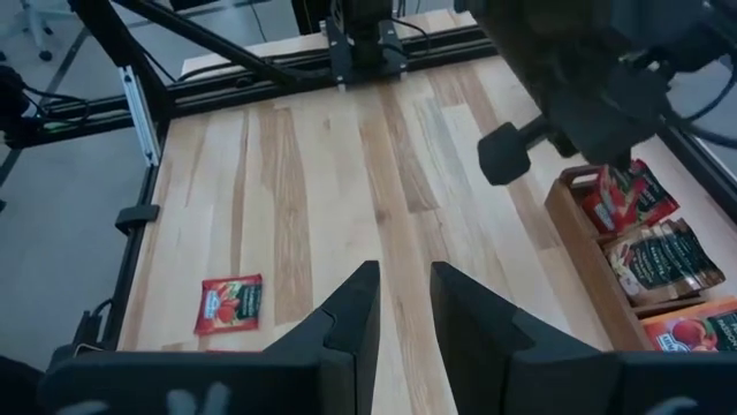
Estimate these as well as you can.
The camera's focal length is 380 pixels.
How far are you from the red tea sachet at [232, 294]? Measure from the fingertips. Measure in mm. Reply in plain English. Distance from the claw tips to the red tea sachet at [232, 294] is estimated at 381 mm.
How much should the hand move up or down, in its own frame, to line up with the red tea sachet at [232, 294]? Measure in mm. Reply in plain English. In the gripper's own frame, the vertical correction needed to align with the red tea sachet at [232, 294] is 191 mm down.
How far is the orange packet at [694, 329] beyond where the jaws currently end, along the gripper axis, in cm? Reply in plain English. The axial distance from the jaws to the orange packet at [694, 329] is 16.3 cm.
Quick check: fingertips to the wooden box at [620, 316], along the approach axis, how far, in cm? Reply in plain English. To be level with the wooden box at [620, 316], the gripper must still advance 19.6 cm.
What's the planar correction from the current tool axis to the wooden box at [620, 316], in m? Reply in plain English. To center the wooden box at [620, 316] on the tool axis, the gripper moves 0.224 m to the right and 0.160 m down.
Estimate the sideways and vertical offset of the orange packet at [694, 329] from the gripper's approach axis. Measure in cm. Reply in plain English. To center the orange packet at [694, 329] on the tool axis, the gripper moves 26.4 cm to the right and 14.9 cm down.
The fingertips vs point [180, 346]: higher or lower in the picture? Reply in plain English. In the picture, the fingertips appear higher than point [180, 346].
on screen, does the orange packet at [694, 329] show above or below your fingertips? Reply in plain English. The orange packet at [694, 329] appears below the fingertips in the photo.
